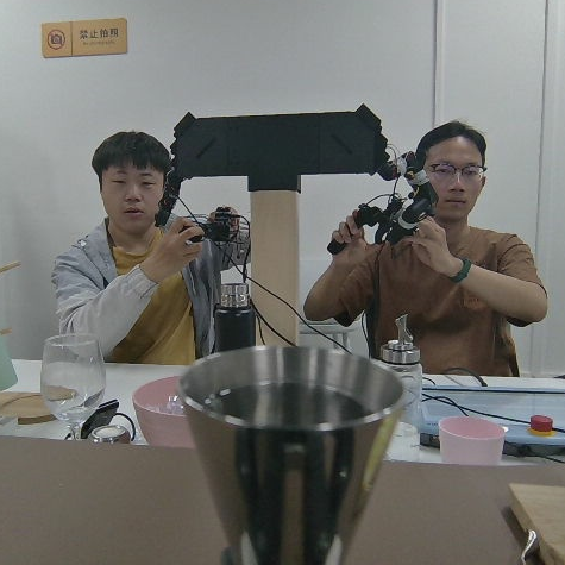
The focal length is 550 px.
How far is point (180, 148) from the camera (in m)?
1.139
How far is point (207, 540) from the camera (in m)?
0.400
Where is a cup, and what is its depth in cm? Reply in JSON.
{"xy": [471, 440], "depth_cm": 63.5}
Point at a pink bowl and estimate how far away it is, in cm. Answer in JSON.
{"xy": [164, 428], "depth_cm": 68.2}
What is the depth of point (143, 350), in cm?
142.2
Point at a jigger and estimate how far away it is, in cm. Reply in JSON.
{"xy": [286, 454], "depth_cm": 17.5}
